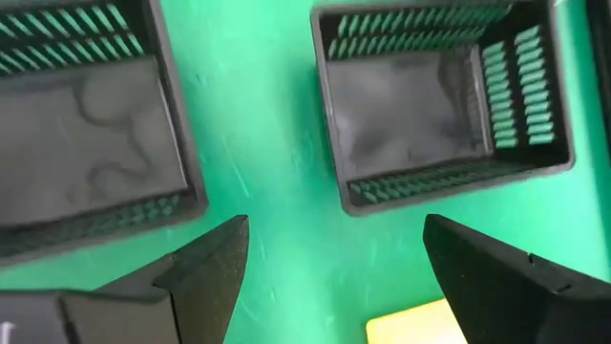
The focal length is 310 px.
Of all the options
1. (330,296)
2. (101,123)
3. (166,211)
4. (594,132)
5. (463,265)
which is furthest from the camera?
(594,132)

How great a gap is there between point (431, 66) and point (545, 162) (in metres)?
0.100

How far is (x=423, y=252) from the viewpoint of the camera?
0.749ft

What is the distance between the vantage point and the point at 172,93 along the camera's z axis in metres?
0.148

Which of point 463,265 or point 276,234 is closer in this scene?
point 463,265

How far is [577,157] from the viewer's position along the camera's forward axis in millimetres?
258

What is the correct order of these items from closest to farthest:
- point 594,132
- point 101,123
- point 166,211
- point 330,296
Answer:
1. point 166,211
2. point 101,123
3. point 330,296
4. point 594,132

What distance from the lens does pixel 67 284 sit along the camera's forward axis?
0.181m

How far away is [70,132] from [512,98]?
0.291m

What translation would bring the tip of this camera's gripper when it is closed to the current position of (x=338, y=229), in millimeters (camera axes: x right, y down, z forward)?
(12, 21, 106)

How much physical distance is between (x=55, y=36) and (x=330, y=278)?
21.0 centimetres

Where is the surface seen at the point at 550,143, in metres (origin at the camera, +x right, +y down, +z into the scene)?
(0.159, -0.020, 0.199)

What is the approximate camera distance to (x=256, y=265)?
8.03 inches

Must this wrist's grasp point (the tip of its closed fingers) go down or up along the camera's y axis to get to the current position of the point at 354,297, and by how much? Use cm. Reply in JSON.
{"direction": "down", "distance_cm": 6.9}

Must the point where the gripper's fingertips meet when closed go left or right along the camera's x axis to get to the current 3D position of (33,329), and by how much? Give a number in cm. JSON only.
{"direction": "left", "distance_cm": 4.2}

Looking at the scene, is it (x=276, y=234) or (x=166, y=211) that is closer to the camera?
(x=166, y=211)

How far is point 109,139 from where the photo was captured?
187mm

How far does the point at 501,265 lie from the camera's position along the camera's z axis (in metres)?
0.069

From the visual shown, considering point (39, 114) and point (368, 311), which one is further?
point (368, 311)

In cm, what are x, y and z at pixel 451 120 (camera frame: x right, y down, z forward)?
(10.9, -4.0, 23.0)

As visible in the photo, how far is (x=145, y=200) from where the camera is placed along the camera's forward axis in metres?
0.189

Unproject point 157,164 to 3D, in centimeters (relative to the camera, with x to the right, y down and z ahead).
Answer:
(-9.3, -0.6, 19.2)

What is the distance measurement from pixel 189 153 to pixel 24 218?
117 mm

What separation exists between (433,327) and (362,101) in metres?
0.164

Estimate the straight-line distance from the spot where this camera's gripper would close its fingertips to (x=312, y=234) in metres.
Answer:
0.105

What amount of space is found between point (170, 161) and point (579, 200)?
325mm

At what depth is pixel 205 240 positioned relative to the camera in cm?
8.2
